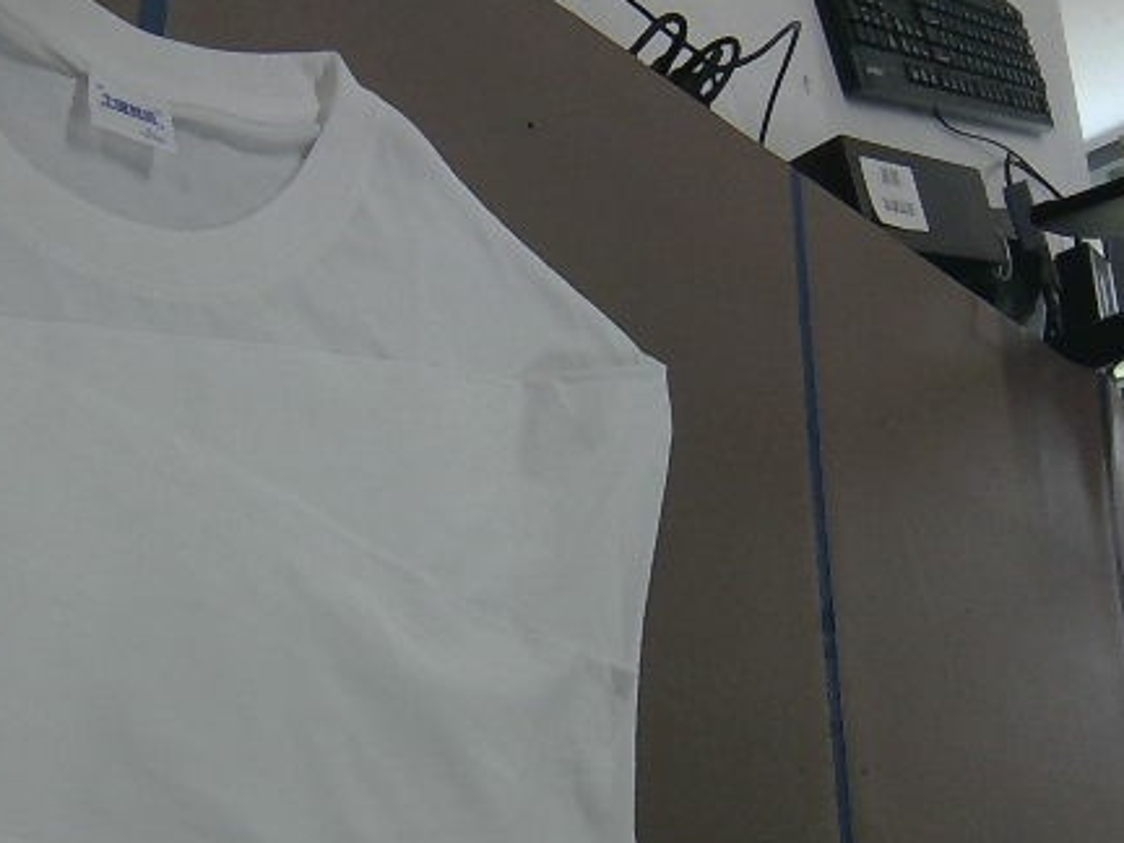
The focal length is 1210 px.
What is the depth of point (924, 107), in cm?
109.7
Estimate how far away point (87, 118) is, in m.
0.392
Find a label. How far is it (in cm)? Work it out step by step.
Pixel: (893, 196)
Edge pixels: (885, 161), (903, 227)
Span in the image = sqrt((903 - 885)^2 + (227 - 161)^2) = 68 px
Real span ≈ 5.0 cm
Depth = focal length * real span / span in the image = 1210 * 5.0 / 68 = 89.0 cm
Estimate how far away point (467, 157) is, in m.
0.512
